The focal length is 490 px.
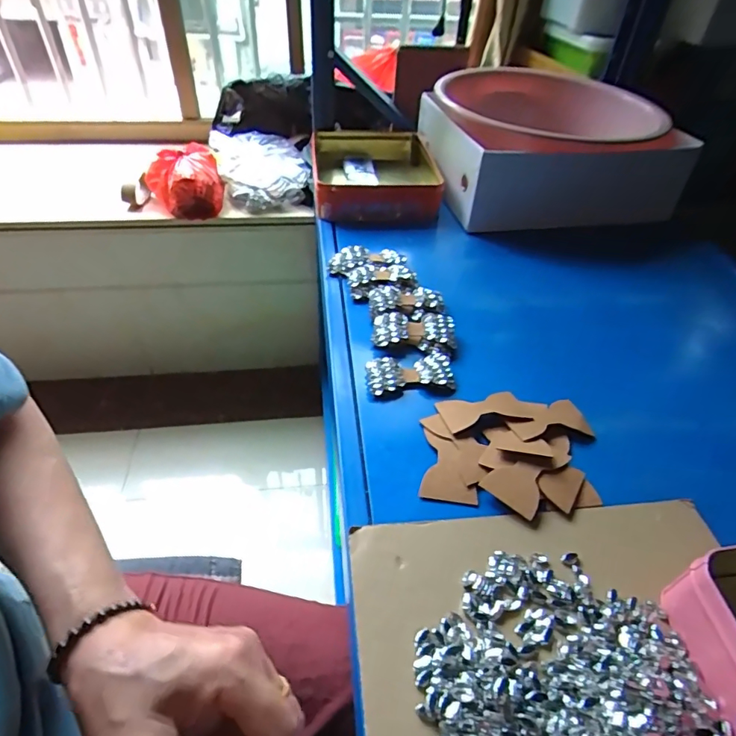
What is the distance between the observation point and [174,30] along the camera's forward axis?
131.5 cm

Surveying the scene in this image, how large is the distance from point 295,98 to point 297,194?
0.923 feet

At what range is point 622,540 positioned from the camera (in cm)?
38.7

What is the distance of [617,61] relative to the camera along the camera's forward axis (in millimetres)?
977

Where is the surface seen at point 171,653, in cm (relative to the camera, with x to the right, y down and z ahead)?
(-9.2, 13.4, 22.8)

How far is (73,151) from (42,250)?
1.291ft

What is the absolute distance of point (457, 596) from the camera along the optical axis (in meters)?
0.345

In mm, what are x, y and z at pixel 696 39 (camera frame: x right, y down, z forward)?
(707, -707, 1049)

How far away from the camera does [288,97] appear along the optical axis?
4.123 feet

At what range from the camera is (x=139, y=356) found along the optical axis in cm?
139.4

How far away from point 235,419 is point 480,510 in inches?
40.52

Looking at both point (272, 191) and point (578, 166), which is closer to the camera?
point (578, 166)

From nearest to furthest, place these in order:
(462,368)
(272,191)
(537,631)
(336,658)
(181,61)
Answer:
(537,631), (336,658), (462,368), (272,191), (181,61)

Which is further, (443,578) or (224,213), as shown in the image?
(224,213)

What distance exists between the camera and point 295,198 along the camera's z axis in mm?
1168

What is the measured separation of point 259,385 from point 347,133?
0.734 meters

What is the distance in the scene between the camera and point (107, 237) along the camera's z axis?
1235mm

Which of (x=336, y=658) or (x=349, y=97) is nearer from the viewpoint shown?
(x=336, y=658)

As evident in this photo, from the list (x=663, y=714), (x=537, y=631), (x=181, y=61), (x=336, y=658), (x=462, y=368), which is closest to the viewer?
(x=663, y=714)

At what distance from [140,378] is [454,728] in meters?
1.335

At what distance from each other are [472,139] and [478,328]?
1.059ft

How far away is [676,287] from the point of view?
2.177ft

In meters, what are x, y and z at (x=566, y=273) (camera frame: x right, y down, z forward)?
(0.281, -0.133, 0.688)
